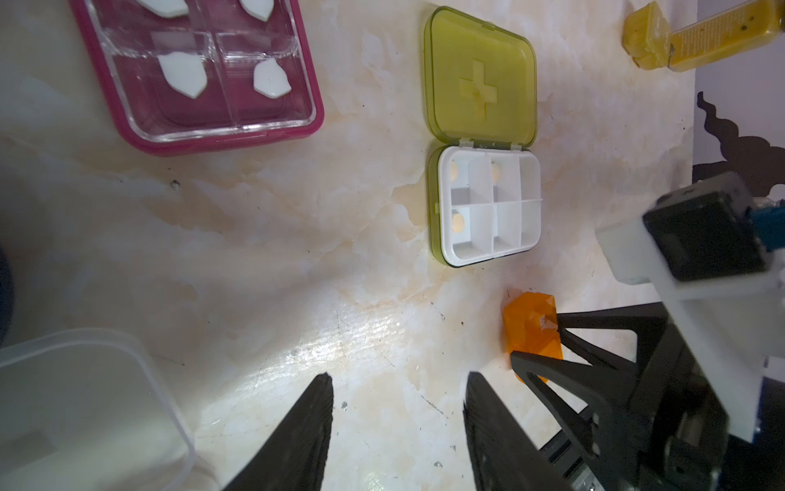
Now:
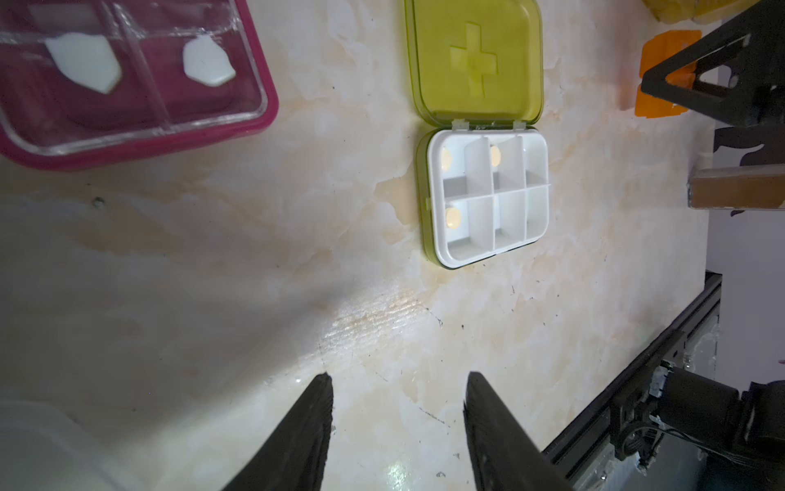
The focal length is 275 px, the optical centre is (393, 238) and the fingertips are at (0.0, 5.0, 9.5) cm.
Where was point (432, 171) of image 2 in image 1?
[441, 180]
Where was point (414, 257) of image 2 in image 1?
[422, 255]
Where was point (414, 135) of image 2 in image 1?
[427, 149]
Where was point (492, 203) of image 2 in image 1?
[492, 213]
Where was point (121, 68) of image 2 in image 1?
[208, 80]
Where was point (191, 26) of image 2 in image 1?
[261, 51]
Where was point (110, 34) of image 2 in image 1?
[203, 54]
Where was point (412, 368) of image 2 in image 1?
[416, 357]
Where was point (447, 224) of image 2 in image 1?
[453, 228]
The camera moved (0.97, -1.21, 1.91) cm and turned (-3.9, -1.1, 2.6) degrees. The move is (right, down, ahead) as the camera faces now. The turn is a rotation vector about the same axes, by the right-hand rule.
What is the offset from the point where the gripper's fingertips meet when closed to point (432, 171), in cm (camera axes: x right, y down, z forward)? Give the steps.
Same point in image 1: (441, 180)
Lens distortion: small
With the camera's turn undone = (441, 180) rotated by (3.9, 1.1, -2.6) degrees = (444, 158)
Parallax in y = 158 - 171 = -13 px
Pixels from centre = 158 - 238 = -80 px
Depth = (focal length * move down - pixels from centre * move ahead) / parallax = (275 * (-1.21) - (-80) * 1.91) / (-13) = (-332.75 - (-152.8)) / (-13) = -179.95 / (-13) = 13.8 cm
Right of the camera ~ 1.9 cm
Down from the camera ~ -3.1 cm
Offset = (right, down, depth) - fingertips = (1.9, -3.1, 13.8) - (0.0, 5.0, 9.5) = (1.9, -8.1, 4.3) cm
Between the fingers? no
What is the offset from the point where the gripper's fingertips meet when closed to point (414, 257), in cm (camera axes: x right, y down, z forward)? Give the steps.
Same point in image 1: (422, 255)
Lens distortion: small
With the camera's turn undone = (422, 255) rotated by (3.9, 1.1, -2.6) degrees = (428, 235)
Parallax in y = 235 - 257 = -22 px
Pixels from centre = 235 - 238 = -3 px
Depth = (focal length * move down - pixels from centre * move ahead) / parallax = (275 * (-1.21) - (-3) * 1.91) / (-22) = (-332.75 - (-5.73)) / (-22) = -327.02 / (-22) = 14.9 cm
Right of the camera = (x - centre x) * depth / focal length = (414 - 393) * 14.9 / 275 = 1.1 cm
Down from the camera = (y - centre y) * depth / focal length = (257 - 238) * 14.9 / 275 = 1.0 cm
Offset = (right, down, depth) - fingertips = (1.1, 1.0, 14.9) - (0.0, 5.0, 9.5) = (1.1, -4.0, 5.4) cm
Between the fingers? no
